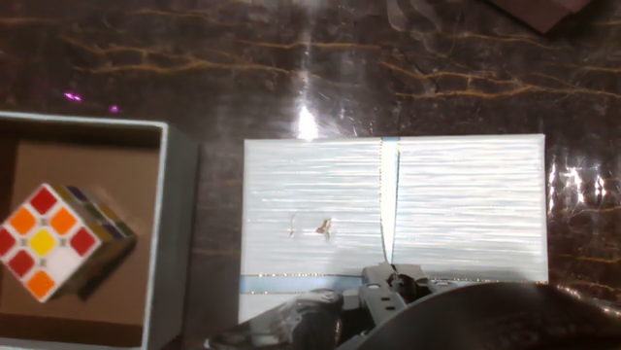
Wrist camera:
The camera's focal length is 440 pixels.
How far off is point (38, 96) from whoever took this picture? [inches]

13.9

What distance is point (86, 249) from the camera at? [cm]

28.5

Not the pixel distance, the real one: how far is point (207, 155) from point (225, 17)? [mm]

112

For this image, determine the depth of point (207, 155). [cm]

34.6

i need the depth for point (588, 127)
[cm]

34.0

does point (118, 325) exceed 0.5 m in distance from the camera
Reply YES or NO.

NO.

